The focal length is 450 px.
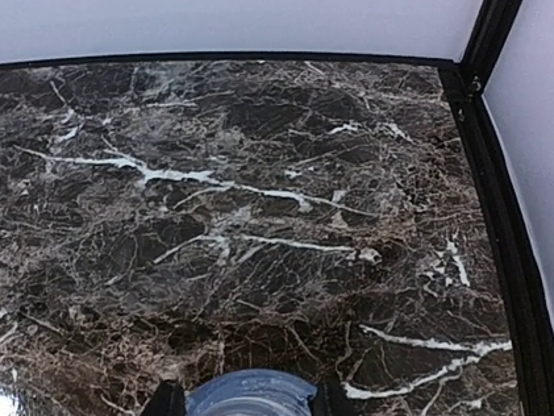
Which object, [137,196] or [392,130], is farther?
[392,130]

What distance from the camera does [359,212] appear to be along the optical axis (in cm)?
35.1

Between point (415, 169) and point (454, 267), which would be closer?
point (454, 267)

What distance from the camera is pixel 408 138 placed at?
0.393 metres

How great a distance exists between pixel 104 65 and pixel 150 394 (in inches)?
13.09

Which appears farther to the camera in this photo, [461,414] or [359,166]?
[359,166]

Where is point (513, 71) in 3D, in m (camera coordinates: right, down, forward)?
(0.252, -0.138, 0.416)

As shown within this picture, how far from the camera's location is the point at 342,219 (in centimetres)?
34.8

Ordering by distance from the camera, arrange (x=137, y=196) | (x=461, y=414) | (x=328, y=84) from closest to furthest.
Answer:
1. (x=461, y=414)
2. (x=137, y=196)
3. (x=328, y=84)

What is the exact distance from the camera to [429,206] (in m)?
0.356

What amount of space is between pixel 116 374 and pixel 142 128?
0.711ft

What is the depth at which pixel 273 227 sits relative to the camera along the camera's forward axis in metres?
0.342

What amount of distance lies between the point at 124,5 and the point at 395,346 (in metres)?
0.403

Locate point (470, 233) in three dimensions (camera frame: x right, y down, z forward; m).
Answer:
(0.157, 0.023, 0.344)

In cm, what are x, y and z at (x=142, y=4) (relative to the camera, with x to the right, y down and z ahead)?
(-13.6, -20.7, 41.4)

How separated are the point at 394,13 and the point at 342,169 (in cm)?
19.3

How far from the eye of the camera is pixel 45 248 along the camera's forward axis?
1.061 feet

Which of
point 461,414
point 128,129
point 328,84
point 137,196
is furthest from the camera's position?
point 328,84

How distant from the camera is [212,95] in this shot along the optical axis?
0.413 m

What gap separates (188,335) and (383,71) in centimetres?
31.5

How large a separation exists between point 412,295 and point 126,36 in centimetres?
38.6

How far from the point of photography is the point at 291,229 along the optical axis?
1.119ft

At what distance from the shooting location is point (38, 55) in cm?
45.9
